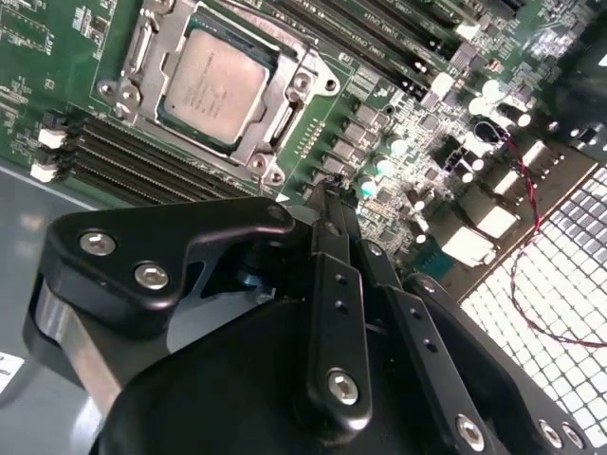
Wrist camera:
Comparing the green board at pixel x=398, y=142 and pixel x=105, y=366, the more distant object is the green board at pixel x=398, y=142.
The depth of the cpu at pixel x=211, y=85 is seventeen centimetres.
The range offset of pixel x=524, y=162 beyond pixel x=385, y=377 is eleven centimetres.
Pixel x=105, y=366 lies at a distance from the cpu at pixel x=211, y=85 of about fourteen centimetres.
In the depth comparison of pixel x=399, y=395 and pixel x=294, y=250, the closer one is pixel x=399, y=395.
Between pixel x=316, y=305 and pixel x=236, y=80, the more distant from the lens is pixel x=236, y=80.
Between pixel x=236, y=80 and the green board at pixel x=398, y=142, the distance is eight centimetres.
